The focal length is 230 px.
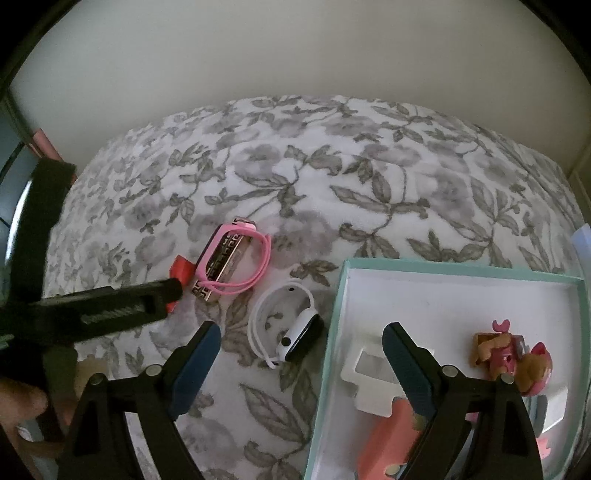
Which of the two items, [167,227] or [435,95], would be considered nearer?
[167,227]

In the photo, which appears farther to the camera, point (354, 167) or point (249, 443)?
point (354, 167)

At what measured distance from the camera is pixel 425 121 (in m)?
0.251

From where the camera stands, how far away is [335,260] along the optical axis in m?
0.183

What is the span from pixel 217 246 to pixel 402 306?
0.479ft

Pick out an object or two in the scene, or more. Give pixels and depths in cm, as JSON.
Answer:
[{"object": "bed", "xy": [332, 177], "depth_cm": 21.7}, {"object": "box", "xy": [462, 268], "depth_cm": 13.5}]

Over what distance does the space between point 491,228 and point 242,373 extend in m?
0.267

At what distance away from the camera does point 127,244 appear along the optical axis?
23.4cm

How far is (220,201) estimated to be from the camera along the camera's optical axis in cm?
23.1

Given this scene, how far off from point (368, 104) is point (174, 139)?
0.349 m

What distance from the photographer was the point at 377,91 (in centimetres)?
30.3

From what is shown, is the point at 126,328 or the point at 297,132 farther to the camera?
the point at 297,132

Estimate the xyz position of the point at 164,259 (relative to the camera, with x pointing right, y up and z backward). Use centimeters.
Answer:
(-14.5, 0.1, -21.2)

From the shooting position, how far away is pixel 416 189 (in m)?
0.196

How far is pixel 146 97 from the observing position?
0.379 meters

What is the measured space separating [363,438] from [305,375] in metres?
0.065

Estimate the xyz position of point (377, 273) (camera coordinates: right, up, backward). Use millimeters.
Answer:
(56, -10, -157)

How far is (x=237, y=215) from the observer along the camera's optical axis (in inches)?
8.58
